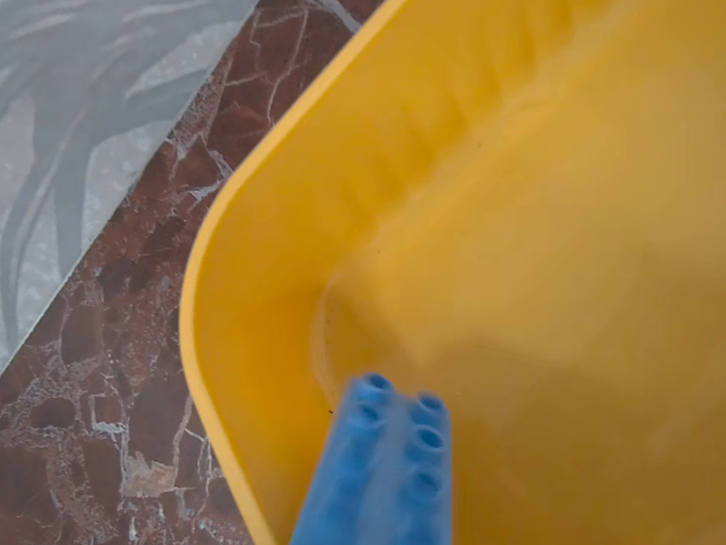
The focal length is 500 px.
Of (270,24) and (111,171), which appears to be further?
(111,171)

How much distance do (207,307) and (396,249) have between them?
3.03 inches

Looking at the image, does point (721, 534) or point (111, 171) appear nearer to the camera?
point (721, 534)

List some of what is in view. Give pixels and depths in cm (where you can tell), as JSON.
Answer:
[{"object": "blue lego", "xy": [377, 528]}, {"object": "yellow container", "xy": [702, 183], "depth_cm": 16.3}]

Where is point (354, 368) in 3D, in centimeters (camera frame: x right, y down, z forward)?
(-0.4, 3.4, 18.6)

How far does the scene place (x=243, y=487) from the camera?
122 millimetres

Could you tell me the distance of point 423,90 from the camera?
0.17 meters

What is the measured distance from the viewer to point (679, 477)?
5.41 inches

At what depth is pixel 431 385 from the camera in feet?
0.57

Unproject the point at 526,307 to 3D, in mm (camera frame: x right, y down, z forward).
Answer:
(53, 12, 170)

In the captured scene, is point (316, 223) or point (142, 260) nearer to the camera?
point (316, 223)

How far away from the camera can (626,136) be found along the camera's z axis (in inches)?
6.94

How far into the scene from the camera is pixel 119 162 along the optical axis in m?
0.35

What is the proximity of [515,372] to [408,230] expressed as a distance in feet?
0.21

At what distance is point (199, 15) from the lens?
0.34m

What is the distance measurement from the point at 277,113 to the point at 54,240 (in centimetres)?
21.1

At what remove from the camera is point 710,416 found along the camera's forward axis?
0.14 meters

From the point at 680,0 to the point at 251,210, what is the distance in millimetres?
154
